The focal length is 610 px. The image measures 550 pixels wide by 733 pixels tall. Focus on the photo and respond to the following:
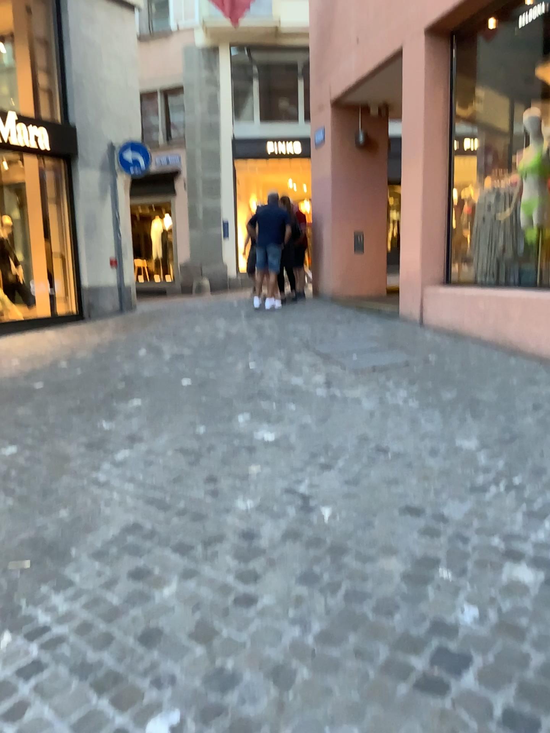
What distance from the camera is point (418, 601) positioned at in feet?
6.60

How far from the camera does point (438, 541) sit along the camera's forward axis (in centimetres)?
237

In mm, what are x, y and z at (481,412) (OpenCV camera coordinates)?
(1341, 349, 3947)

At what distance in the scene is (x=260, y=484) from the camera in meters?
3.11

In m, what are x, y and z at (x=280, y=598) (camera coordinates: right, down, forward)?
(0.02, 0.83, 2.11)

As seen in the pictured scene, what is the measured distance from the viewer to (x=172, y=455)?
144 inches

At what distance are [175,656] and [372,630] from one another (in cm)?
61

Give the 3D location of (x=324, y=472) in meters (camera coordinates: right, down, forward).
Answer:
(0.26, 0.59, 3.18)

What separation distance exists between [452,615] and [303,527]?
2.70 feet

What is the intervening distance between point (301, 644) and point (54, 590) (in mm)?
1027

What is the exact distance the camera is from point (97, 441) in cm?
406

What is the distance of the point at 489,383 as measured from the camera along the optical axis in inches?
184

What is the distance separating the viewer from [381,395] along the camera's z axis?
4570 millimetres

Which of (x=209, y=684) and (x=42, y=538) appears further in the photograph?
(x=42, y=538)

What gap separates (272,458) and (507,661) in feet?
6.19

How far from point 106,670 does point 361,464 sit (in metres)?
1.75

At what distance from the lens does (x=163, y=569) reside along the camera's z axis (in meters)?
2.37

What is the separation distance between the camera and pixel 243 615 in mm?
2037

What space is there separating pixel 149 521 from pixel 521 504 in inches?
64.7
